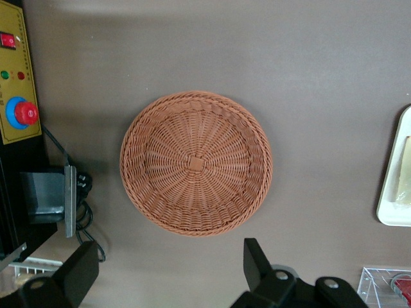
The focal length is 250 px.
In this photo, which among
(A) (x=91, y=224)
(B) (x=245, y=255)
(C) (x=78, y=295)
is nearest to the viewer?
(C) (x=78, y=295)

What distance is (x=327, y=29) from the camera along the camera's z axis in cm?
45.2

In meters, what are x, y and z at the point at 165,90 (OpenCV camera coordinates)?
(-0.082, -0.133, 0.492)

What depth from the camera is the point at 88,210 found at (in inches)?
22.16

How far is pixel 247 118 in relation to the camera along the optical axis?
17.59 inches

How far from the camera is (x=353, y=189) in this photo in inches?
21.10

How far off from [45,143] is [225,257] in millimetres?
478

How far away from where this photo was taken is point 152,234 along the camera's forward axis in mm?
586

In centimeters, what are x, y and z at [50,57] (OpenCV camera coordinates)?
(-30.7, -19.4, 48.3)

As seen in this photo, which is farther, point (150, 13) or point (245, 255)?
point (150, 13)

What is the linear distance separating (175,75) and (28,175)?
0.34 m

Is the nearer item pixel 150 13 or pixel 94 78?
pixel 150 13

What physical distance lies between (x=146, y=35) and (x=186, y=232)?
0.40m

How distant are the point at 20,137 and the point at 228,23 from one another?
1.420ft

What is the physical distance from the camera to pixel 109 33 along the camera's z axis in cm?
46.8

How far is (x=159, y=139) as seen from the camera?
504 mm

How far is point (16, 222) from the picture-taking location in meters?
0.45
